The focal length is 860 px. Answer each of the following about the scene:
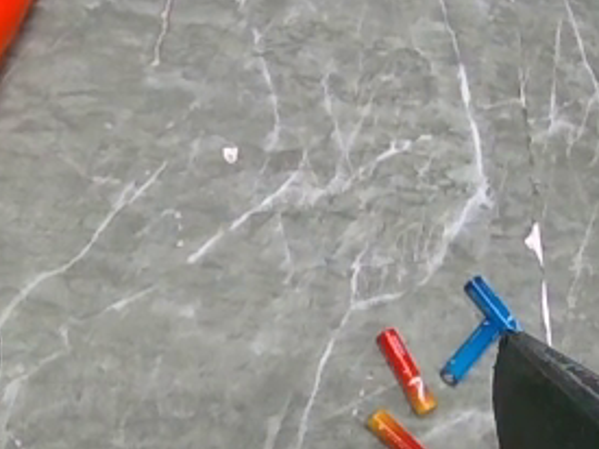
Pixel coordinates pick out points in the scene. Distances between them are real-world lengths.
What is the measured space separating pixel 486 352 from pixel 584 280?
0.084m

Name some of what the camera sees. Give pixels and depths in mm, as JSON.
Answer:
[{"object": "table", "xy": [406, 408], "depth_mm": 405}]

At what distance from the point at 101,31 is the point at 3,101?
0.233 feet

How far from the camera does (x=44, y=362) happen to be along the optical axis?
0.365 metres

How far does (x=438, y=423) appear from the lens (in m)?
0.407

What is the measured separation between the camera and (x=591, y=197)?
51.1cm

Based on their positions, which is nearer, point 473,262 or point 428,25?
point 473,262

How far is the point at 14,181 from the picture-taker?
0.404 m

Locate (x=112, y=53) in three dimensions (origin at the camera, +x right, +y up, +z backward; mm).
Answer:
(-101, 92, -458)

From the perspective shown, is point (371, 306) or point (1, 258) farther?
point (371, 306)

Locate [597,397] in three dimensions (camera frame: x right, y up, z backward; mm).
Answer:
(38, -22, -109)

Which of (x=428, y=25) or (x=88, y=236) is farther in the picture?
(x=428, y=25)

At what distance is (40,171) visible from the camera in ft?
1.347

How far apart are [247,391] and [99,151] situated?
0.465 ft

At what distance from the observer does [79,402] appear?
36.1 centimetres

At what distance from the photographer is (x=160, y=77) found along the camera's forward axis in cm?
46.0

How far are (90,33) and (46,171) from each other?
0.092 metres

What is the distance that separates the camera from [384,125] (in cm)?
49.0
